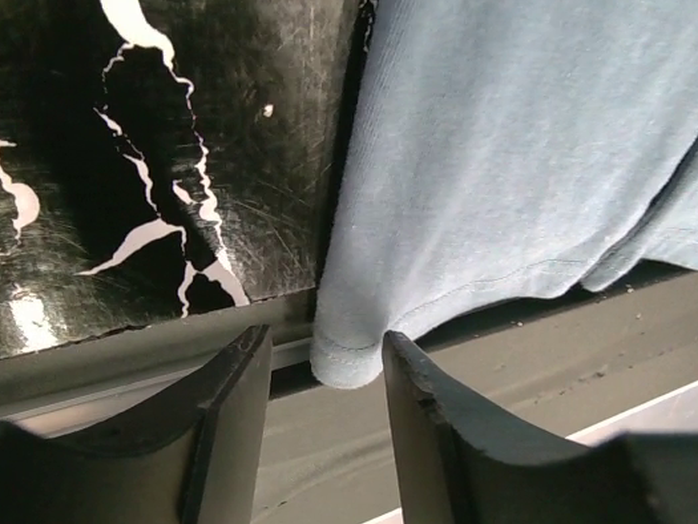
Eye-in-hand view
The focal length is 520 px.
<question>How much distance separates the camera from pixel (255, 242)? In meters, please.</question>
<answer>0.125 m</answer>
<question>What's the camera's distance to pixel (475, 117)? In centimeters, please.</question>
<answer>13.0 cm</answer>
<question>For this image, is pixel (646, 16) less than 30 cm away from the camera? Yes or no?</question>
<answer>yes</answer>
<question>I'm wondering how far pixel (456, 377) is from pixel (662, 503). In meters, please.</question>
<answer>0.181 m</answer>
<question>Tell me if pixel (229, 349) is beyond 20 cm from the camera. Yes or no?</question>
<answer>no</answer>
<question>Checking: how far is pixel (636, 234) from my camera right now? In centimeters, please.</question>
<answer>19.5 cm</answer>
